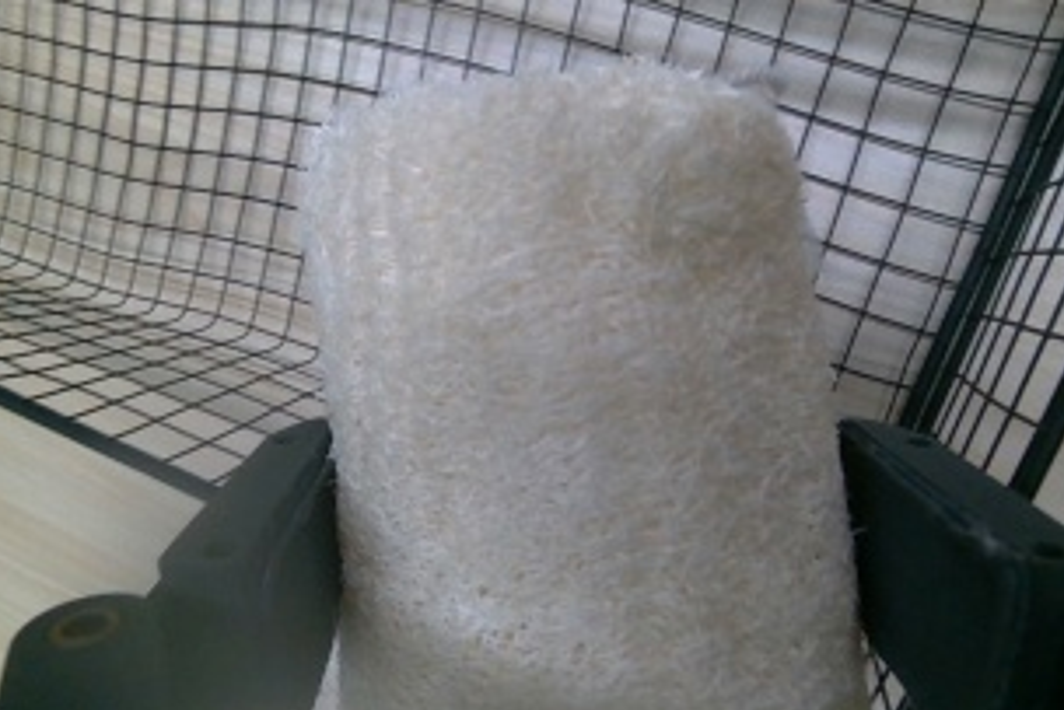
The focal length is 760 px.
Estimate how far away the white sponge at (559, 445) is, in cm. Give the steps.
True size ≈ 5.4 cm
Edge pixels: (341, 468), (831, 417)
Size in pixels = √((831 - 341)² + (468 - 417)²) = 493 px
Depth = focal length · true size / size in pixels = 760 · 5.4 / 493 = 8.3 cm
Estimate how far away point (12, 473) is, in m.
0.30
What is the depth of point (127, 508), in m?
0.28
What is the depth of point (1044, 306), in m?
0.17
